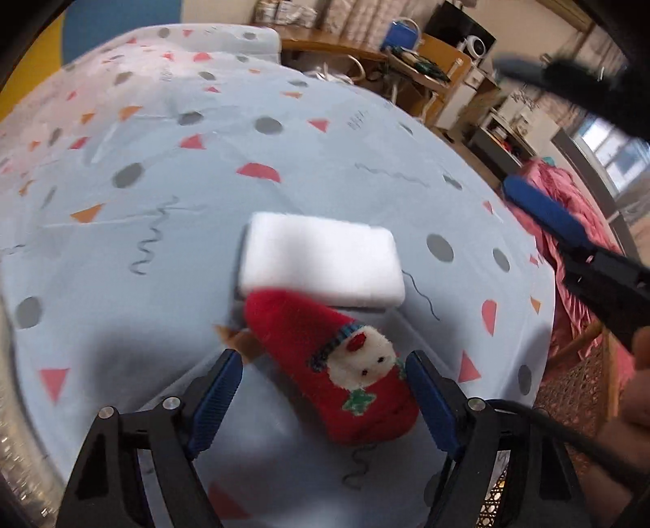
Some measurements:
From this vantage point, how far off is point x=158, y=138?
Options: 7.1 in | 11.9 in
7.1 in
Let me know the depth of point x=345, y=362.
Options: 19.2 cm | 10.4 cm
10.4 cm
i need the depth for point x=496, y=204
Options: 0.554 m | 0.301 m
0.301 m
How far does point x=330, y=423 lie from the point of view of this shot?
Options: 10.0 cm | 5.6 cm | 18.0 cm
10.0 cm
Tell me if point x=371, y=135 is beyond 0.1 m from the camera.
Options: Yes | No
Yes
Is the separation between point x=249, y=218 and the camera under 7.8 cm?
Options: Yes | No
No
